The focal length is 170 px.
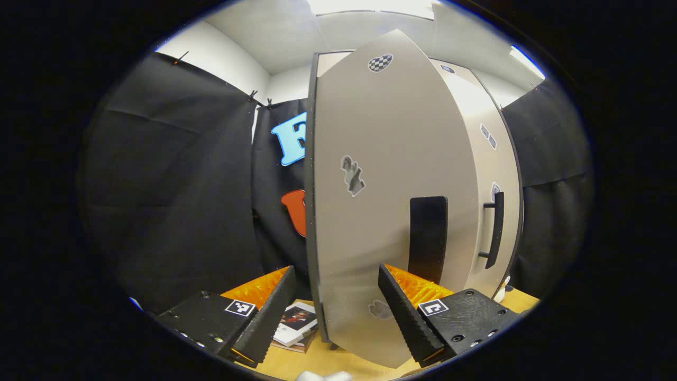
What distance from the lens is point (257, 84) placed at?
1.235 m

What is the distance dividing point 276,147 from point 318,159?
772 millimetres

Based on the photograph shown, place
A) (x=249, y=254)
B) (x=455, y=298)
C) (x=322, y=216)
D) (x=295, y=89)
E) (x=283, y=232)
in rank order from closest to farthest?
(x=455, y=298), (x=322, y=216), (x=249, y=254), (x=283, y=232), (x=295, y=89)

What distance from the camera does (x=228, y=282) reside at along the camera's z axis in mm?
589

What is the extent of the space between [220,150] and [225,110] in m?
0.248

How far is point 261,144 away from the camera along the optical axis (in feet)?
3.004

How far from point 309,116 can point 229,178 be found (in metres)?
0.647

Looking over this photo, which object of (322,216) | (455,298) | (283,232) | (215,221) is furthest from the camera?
(283,232)

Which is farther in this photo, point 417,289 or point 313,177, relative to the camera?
point 313,177

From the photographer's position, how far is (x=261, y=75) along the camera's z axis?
1.241 metres

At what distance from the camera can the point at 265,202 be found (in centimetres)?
91.7

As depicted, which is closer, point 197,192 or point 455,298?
point 455,298

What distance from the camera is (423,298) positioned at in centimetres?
7.3

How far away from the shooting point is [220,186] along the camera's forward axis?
0.652 metres

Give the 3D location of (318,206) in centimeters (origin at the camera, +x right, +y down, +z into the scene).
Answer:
(-4.0, 2.4, 28.7)

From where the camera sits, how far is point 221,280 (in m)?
0.554

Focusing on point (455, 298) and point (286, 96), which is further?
point (286, 96)

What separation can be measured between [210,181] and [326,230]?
65.9cm

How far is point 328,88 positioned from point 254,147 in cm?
80.0

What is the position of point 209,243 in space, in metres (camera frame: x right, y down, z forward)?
(-0.582, 0.250, 0.553)

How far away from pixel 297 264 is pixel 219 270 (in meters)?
0.490

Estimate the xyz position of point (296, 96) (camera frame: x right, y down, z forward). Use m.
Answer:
(-0.431, -1.060, 1.346)

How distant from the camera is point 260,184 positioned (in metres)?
0.910
